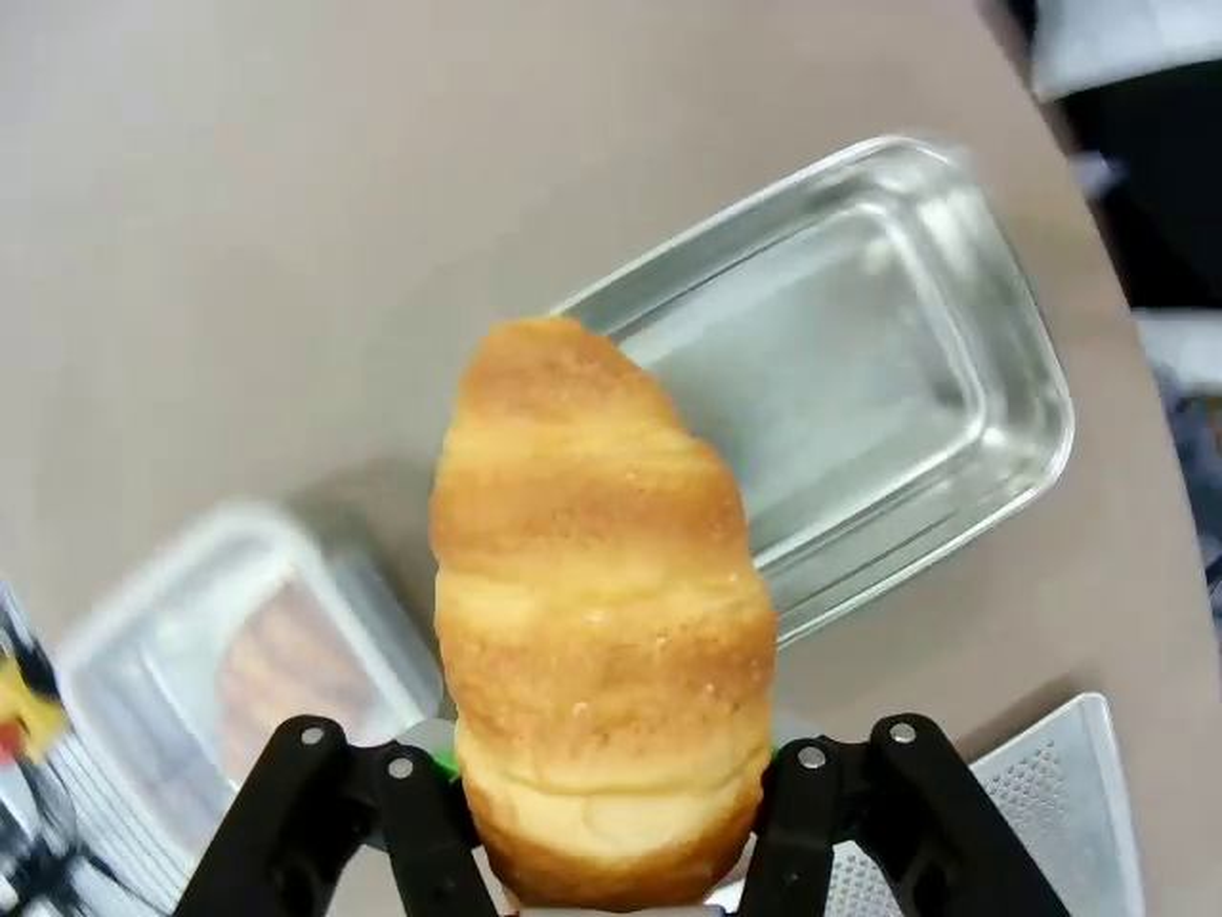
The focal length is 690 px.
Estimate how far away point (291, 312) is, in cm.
26.5
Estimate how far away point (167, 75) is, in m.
0.246
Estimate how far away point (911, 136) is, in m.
0.230
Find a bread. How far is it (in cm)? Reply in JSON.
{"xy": [604, 612], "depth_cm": 8.5}
